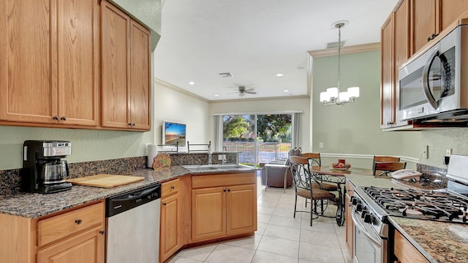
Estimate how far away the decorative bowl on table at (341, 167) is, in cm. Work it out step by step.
Edges: (331, 166), (351, 167)
Actual size ≈ 28.0 cm
Size in the image = √((351 - 331)² + (167 - 166)²) = 20 px
Focal length ≈ 240 px
Depth = focal length · actual size / size in the image = 240 · 28.0 / 20 = 336.0 cm
